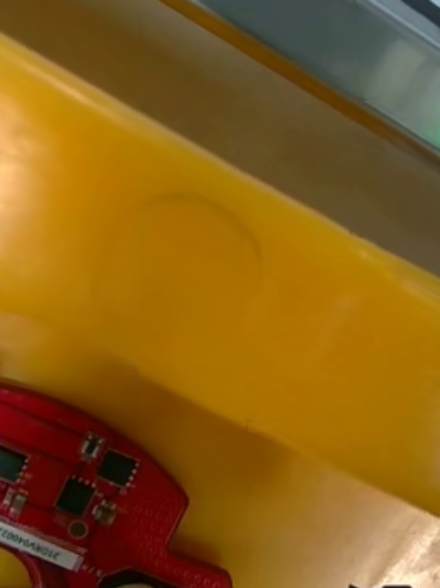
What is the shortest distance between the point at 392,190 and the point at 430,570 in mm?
79

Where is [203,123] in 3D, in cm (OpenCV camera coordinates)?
(-0.3, -2.8, 10.6)

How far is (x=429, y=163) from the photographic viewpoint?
0.373ft

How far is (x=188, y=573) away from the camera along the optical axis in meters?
0.123

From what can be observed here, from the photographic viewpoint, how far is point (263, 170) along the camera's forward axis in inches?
4.30

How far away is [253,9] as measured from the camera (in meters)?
0.101

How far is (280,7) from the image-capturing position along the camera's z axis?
101mm

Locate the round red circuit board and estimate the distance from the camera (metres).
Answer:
(0,516), 0.114 metres

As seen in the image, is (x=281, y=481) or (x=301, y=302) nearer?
(x=301, y=302)

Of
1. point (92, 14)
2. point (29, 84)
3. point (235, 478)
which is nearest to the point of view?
point (29, 84)

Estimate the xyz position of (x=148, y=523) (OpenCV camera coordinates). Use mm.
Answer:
(-13, 42, 120)

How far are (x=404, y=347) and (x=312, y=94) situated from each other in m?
0.068

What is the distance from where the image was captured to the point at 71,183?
0.046 metres

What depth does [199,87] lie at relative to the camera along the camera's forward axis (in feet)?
0.346

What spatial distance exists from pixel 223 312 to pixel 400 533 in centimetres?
10.2

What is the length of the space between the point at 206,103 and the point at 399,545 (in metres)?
0.094

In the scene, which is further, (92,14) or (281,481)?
(281,481)

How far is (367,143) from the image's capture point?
0.112 metres
